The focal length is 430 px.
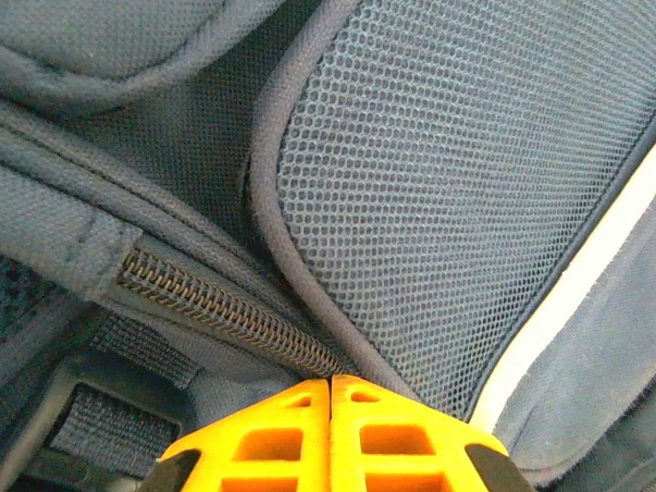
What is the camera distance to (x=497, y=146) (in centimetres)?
10.3

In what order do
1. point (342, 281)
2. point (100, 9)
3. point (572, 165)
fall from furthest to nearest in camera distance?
1. point (572, 165)
2. point (342, 281)
3. point (100, 9)

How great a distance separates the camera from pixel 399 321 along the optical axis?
9.1cm

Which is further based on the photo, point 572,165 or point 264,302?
point 572,165

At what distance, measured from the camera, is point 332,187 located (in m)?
0.078

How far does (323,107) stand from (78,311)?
2.33 inches

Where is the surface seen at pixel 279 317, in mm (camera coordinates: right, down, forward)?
(-9, 14, 81)

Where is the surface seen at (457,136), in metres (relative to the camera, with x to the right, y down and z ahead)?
(0.029, -0.024, 0.094)

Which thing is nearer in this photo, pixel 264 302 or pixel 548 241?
pixel 264 302

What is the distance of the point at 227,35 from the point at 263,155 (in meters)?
0.021

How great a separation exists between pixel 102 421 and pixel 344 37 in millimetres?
84

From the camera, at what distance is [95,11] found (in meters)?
0.060

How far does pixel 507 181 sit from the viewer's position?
0.108 metres

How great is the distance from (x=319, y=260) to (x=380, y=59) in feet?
0.127

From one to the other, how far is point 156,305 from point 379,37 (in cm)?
6.0

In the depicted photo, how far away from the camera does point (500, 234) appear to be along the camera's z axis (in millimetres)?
111

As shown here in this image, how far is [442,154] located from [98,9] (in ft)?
0.221

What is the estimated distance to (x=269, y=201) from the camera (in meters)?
0.075

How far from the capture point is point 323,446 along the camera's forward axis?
6.5cm

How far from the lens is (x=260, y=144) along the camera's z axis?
7.4 cm

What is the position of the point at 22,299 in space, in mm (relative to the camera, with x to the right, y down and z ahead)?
(-54, 10, 74)

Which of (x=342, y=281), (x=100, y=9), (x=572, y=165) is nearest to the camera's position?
(x=100, y=9)

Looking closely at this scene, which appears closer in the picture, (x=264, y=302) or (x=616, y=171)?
(x=264, y=302)
